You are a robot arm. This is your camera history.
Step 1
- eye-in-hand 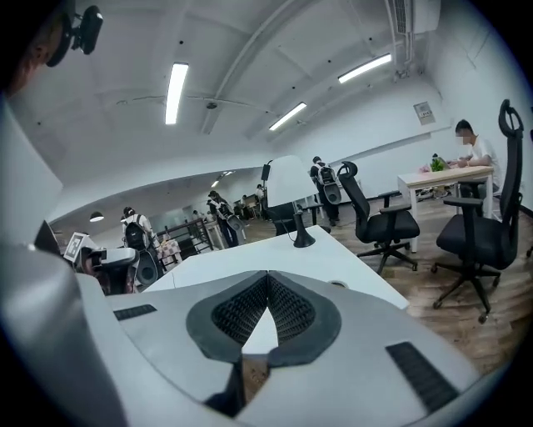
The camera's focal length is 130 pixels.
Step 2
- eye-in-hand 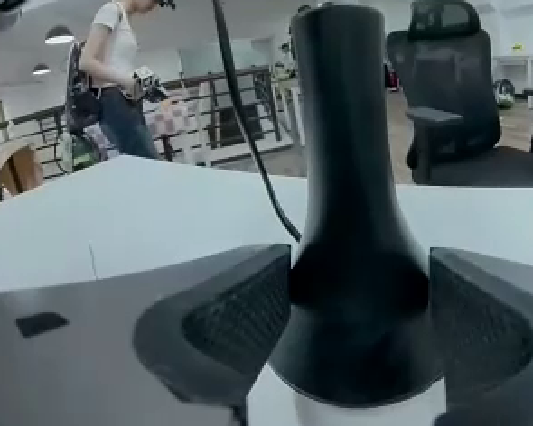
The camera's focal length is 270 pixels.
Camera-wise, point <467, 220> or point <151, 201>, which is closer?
point <467, 220>
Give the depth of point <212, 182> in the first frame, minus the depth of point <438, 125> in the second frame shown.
4.80 metres
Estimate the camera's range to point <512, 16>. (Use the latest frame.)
about 2.15 metres
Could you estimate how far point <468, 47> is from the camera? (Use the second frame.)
about 0.78 metres
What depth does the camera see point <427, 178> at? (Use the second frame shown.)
about 0.83 metres
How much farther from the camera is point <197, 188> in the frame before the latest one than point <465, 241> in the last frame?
4.84 metres
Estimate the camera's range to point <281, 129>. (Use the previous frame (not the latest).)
about 4.11 metres
